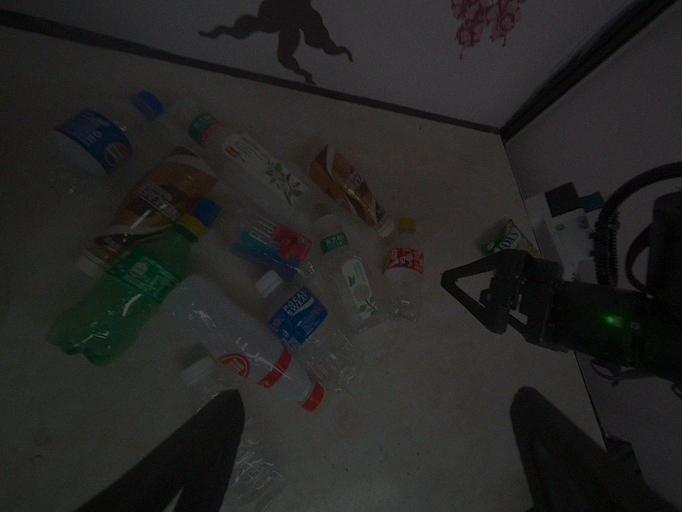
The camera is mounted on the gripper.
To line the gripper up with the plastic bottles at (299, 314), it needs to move 8.7 centimeters to the left.
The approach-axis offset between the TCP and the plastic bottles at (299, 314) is 20.7 centimeters.
